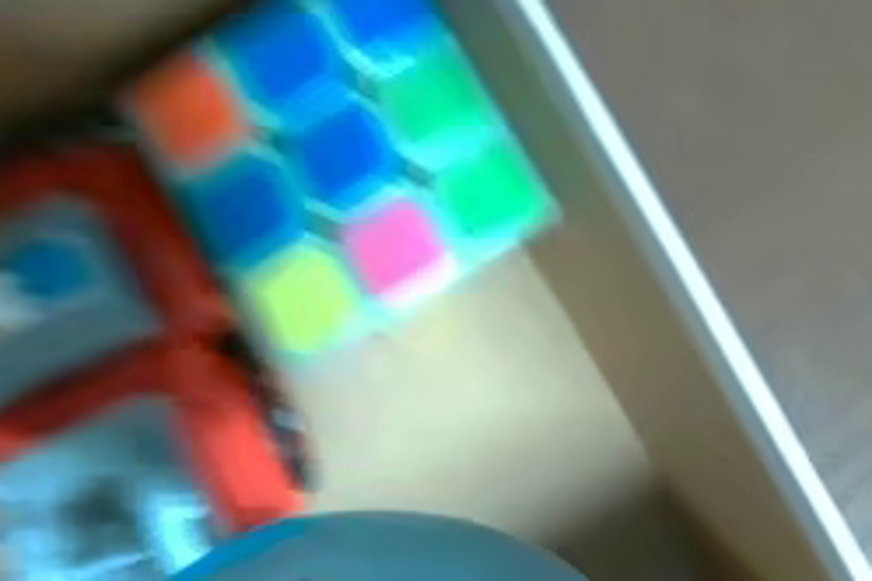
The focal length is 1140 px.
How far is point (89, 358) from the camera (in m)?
0.19
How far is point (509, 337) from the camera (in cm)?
25.6
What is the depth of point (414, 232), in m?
0.20
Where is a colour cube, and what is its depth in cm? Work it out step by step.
Location: (327, 134)
Edge pixels: (249, 7), (421, 296)
Apparent span = sqrt((421 - 249)^2 + (296 - 7)^2) = 336 px
Real span ≈ 5.8 cm
Depth = focal length * real span / apparent span = 1140 * 5.8 / 336 = 19.7 cm
